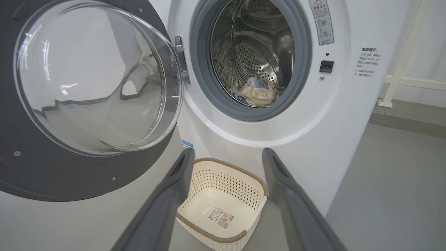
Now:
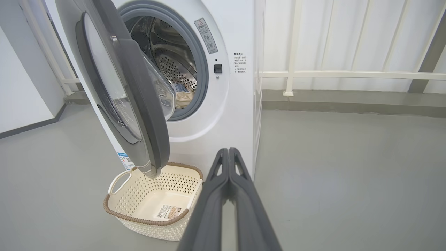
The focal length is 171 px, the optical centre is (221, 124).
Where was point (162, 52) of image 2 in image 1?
[244, 40]
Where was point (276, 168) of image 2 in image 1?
[360, 202]
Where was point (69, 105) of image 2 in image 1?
[148, 83]
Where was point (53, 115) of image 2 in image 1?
[134, 90]
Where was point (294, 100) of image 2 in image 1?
[393, 114]
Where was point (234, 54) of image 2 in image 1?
[361, 49]
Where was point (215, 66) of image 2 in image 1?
[323, 62]
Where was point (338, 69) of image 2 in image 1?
out of view
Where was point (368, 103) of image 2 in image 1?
out of view
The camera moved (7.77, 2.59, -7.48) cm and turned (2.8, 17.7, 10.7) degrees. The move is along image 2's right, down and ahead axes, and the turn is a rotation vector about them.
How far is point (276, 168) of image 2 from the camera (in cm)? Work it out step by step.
In image 1: (360, 202)
Lens distortion: too large to triangulate
Estimated depth ≈ 71.7 cm
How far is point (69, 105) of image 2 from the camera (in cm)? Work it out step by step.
In image 1: (148, 83)
Lens distortion: small
Corrected for the turn = (148, 83) rotated by (-2.8, -17.7, -10.7) degrees = (67, 107)
Shift in x = 67 − 69 = -2 px, too small to triangulate
Estimated depth ≈ 171.2 cm
